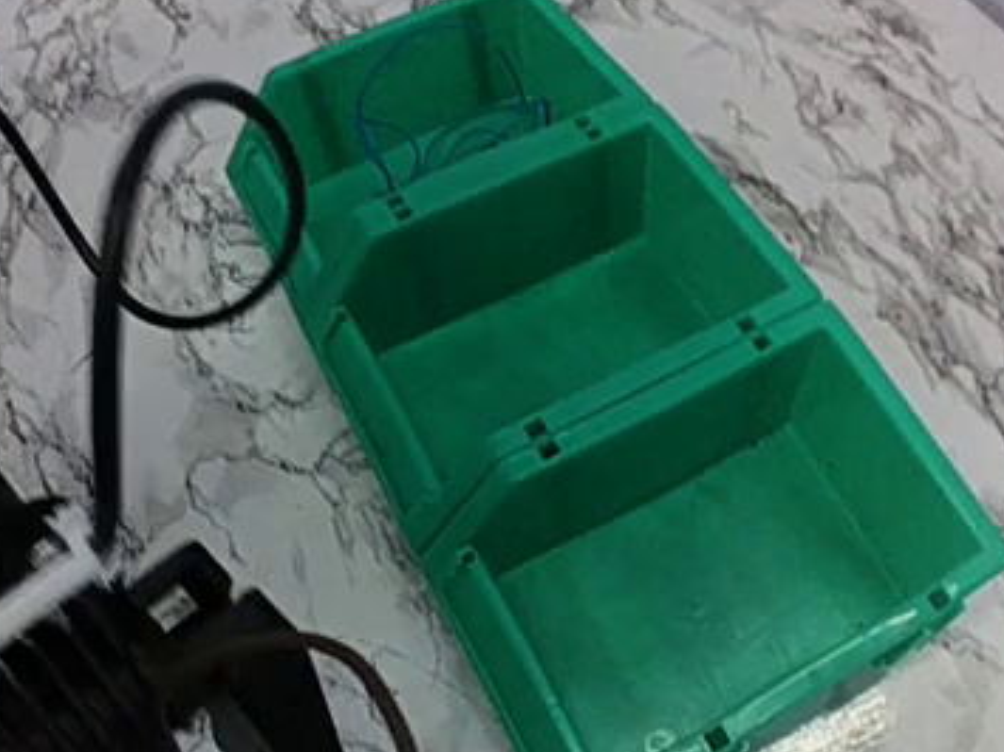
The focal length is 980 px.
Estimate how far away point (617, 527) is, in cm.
39.6
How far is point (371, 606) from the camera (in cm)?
39.9
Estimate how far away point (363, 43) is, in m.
0.447
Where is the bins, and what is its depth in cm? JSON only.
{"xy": [569, 289], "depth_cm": 45.3}
